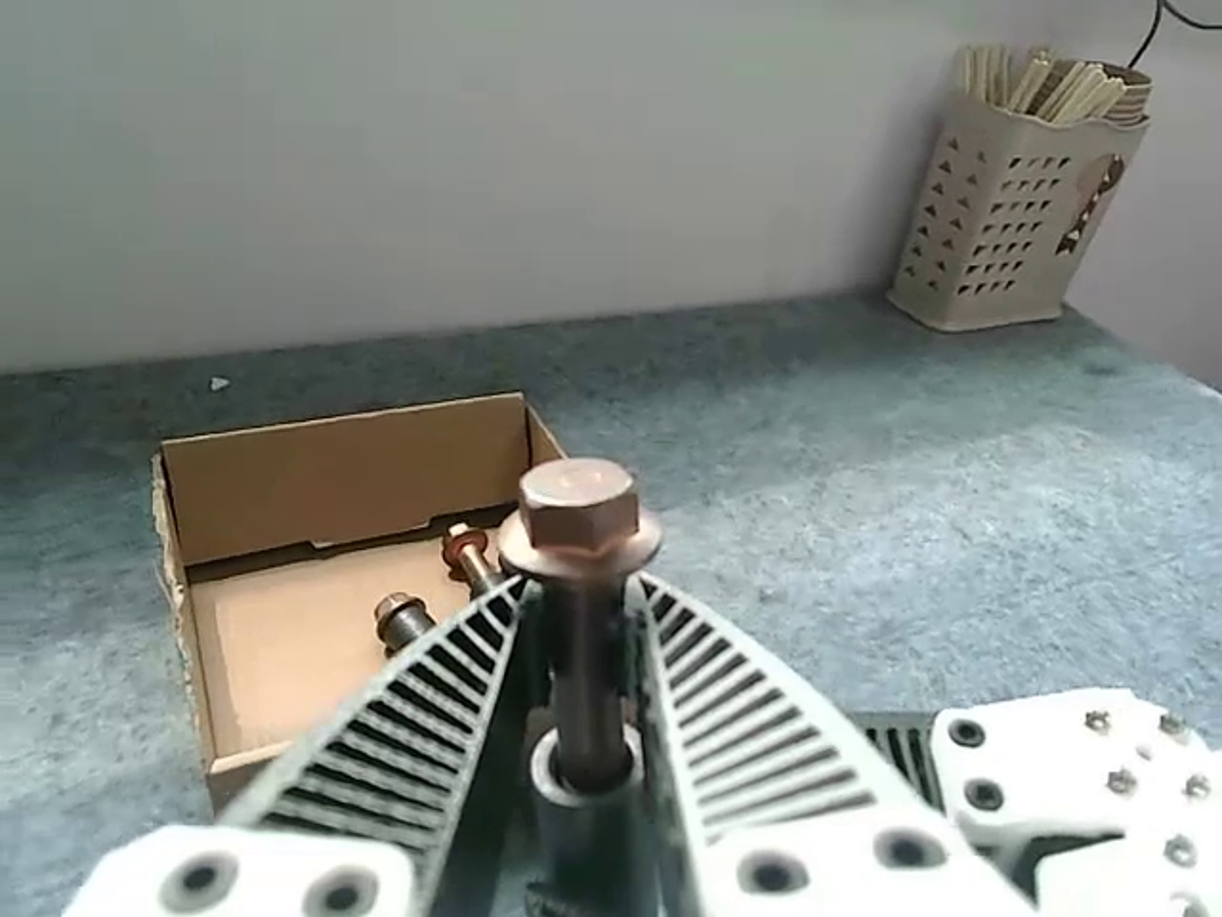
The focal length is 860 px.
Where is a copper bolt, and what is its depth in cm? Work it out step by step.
Position in the image: (579, 520)
Edges: (580, 459), (580, 791)
Span in pixels = 791 - 459 = 332 px
Actual span ≈ 4.8 cm
Depth = focal length · actual span / span in pixels = 860 · 4.8 / 332 = 12.4 cm
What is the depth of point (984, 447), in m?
0.52
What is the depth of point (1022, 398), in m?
0.58
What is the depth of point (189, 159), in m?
0.42
